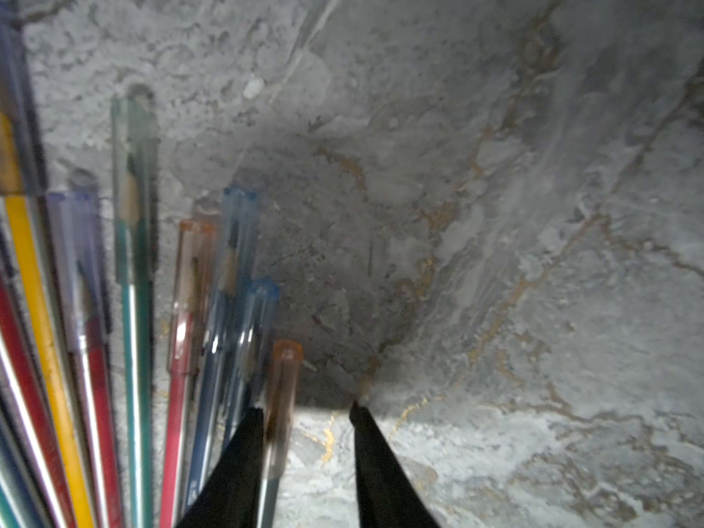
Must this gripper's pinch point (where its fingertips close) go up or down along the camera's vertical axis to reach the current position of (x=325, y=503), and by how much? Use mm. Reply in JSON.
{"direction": "down", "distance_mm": 37}

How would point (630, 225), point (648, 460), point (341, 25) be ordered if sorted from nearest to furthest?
point (341, 25)
point (630, 225)
point (648, 460)

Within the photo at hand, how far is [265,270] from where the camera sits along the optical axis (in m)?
0.09

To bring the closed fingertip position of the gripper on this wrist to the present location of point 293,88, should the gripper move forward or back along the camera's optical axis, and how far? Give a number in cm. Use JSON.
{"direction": "back", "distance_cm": 1.7}

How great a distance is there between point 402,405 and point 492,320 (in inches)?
1.57

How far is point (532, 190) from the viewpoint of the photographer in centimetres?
9.2

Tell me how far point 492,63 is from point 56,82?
118mm

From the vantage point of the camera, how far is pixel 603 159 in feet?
0.30

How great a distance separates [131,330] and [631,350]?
0.16 meters

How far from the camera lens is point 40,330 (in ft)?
0.27

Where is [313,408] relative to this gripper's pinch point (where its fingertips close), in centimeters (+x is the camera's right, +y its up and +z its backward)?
(-0.2, 0.1, -0.9)

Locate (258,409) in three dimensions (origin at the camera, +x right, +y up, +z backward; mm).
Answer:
(-29, -42, -89)

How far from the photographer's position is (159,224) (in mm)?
82

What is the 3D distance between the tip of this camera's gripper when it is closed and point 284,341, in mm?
27

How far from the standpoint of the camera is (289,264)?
90 mm

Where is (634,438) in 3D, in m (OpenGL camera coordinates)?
(0.096, -0.056, -0.118)

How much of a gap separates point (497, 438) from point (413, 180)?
0.09 metres

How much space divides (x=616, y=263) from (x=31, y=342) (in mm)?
189

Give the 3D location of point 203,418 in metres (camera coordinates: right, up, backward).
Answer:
(-0.053, -0.051, -0.099)

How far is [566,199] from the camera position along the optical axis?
0.09 metres

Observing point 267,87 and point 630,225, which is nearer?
point 267,87

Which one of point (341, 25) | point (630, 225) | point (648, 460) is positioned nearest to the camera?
point (341, 25)

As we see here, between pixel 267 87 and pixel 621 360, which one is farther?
pixel 621 360

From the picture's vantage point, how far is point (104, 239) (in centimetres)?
8.1

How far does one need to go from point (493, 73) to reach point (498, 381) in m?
0.09

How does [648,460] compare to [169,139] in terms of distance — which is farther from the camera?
[648,460]

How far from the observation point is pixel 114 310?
87mm
